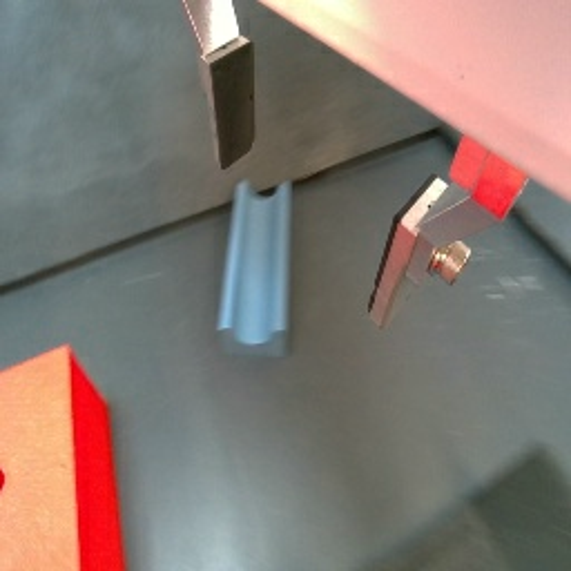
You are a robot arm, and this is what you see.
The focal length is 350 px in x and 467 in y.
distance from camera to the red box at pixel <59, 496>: 13.4 cm.
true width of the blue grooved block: 4.0 cm.
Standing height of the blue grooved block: 2.3 cm.
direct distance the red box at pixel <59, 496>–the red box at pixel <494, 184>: 16.5 cm.
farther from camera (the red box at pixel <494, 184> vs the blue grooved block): The blue grooved block.
